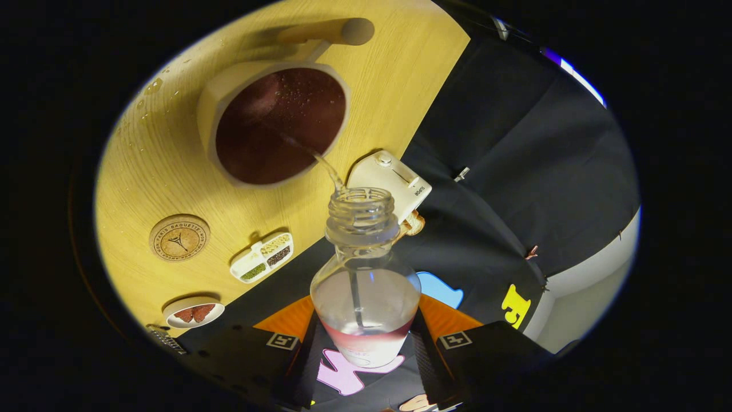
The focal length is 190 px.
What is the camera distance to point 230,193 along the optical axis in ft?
0.604

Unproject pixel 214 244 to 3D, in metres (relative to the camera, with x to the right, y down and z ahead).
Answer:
(-0.238, 0.054, 0.207)

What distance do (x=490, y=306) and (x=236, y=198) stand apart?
1.097 meters

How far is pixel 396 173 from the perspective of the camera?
38.9 cm

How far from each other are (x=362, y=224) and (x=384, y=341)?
84 mm

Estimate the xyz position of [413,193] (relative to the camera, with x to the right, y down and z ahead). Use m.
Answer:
(0.088, -0.046, 0.373)

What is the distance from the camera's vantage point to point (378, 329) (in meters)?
0.081

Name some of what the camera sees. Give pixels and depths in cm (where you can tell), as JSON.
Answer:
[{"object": "round cork coaster", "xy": [178, 238]}, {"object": "cream cup", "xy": [274, 123]}, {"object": "wooden table", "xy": [143, 171]}, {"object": "white kitchen timer", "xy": [392, 179], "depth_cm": 37.8}]

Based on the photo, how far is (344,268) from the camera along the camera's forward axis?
8.9cm

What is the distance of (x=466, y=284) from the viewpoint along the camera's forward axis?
73.8 cm

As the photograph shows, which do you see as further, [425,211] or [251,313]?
[425,211]

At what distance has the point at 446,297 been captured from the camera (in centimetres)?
68.5

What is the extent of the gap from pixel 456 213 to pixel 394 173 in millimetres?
681

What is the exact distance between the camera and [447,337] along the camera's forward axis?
0.064 metres

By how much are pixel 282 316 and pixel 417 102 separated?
50.6 cm

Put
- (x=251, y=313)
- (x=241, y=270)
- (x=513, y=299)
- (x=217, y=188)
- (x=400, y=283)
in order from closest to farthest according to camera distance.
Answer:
(x=400, y=283) → (x=217, y=188) → (x=241, y=270) → (x=251, y=313) → (x=513, y=299)

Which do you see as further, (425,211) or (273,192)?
(425,211)

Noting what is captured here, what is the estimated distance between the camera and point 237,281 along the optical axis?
13.58 inches
